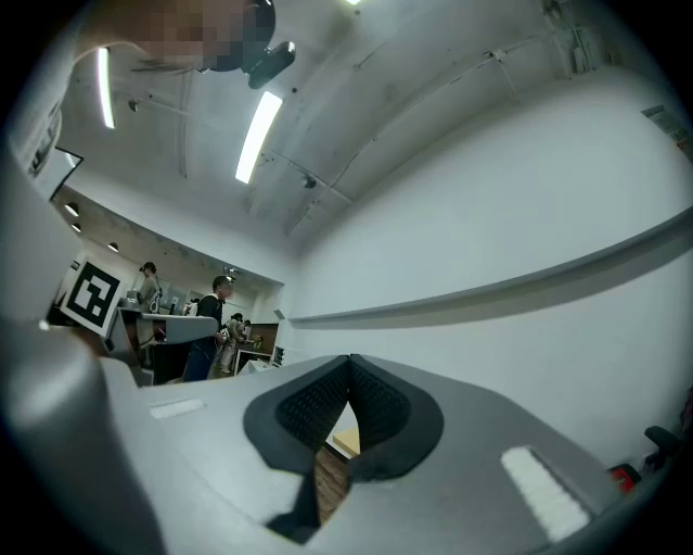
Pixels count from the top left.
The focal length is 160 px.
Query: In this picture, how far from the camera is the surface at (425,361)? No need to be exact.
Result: 94 centimeters
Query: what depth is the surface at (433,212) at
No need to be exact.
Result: 109 centimeters
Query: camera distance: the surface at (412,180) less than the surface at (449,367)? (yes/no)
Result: no
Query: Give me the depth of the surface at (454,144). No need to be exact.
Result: 105 centimeters
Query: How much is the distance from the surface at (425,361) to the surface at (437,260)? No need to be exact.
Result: 66 centimeters
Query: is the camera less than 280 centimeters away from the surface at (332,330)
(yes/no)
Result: yes
